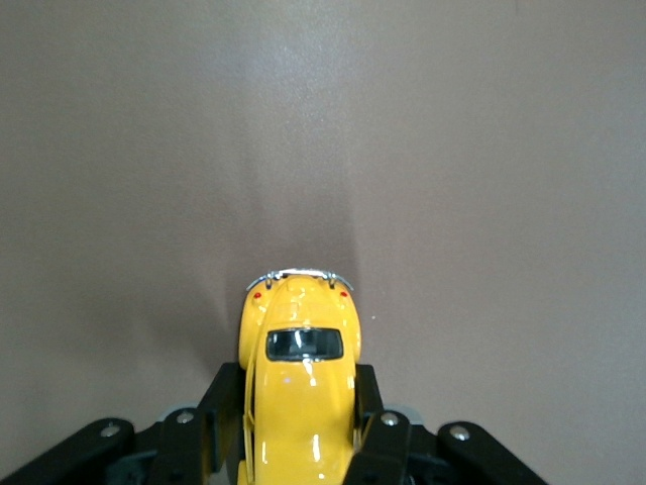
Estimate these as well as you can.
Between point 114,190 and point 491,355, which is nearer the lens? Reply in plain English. Point 114,190 is nearer.
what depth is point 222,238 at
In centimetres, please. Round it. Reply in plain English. I'd estimate 16 cm.
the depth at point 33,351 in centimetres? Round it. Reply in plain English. 15 cm or so.
